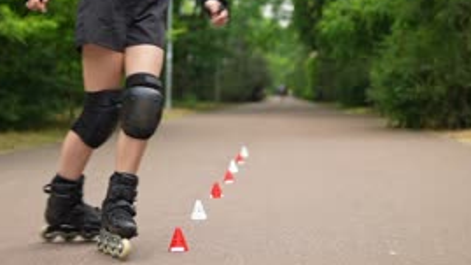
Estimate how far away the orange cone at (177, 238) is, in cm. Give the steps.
Edge pixels: (178, 227), (178, 252)
True size ≈ 13.9 cm
Size in the image = 252 - 227 = 25 px
Focal length ≈ 900 px
Depth = focal length · true size / size in the image = 900 · 13.9 / 25 = 500.4 cm
